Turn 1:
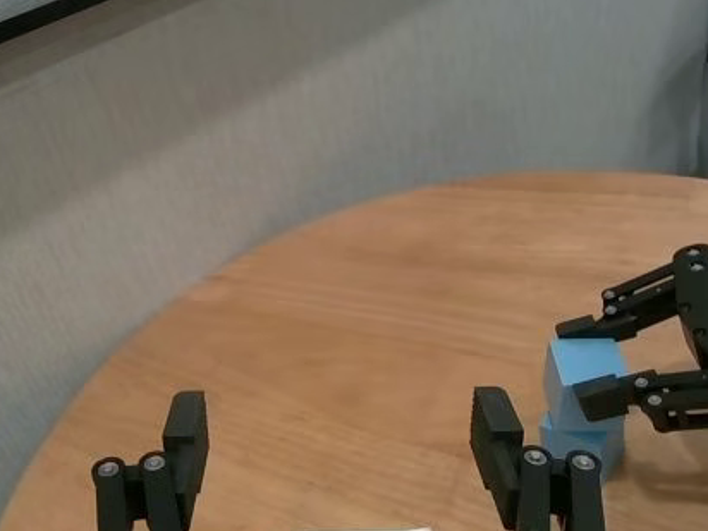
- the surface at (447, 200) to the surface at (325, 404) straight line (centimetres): 23.8
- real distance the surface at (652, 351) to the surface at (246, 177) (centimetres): 33.6
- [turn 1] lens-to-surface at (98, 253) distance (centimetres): 48.7
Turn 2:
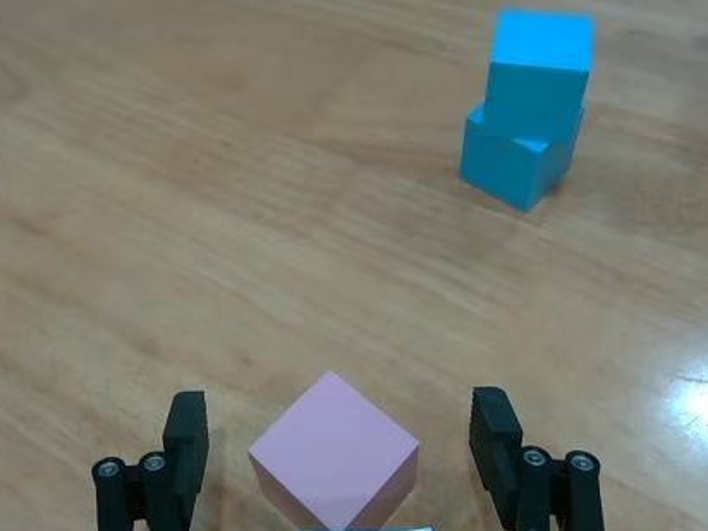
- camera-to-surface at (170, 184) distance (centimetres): 26.7
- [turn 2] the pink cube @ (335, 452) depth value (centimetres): 16.5
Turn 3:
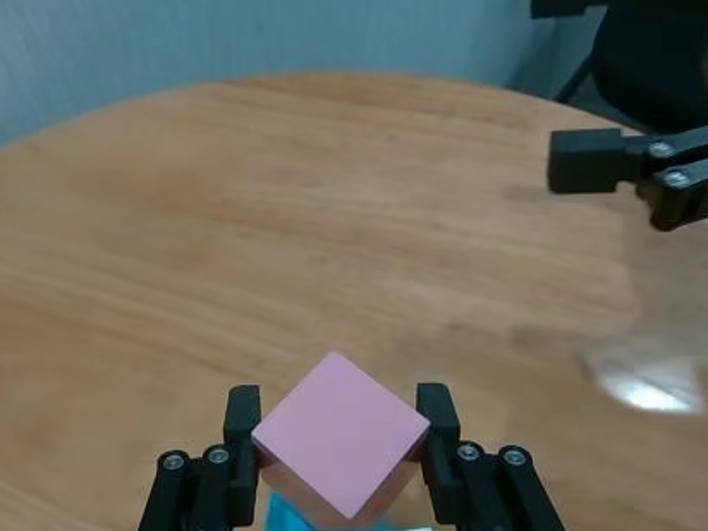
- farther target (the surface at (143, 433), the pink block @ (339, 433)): surface at (143, 433)
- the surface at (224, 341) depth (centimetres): 30.8
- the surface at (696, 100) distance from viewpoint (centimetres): 90.4
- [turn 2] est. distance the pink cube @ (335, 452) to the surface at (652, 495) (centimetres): 8.8
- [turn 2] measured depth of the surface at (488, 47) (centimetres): 31.2
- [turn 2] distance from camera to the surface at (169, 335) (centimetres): 22.3
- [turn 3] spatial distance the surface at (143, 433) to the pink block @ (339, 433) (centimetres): 16.1
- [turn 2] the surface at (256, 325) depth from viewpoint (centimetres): 22.5
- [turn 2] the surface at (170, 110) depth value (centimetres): 29.5
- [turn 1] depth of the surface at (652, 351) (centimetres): 40.5
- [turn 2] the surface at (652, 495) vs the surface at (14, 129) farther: surface at (14, 129)
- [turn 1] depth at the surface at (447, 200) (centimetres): 58.6
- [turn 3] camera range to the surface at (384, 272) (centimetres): 32.9
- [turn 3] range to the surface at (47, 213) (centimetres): 36.8
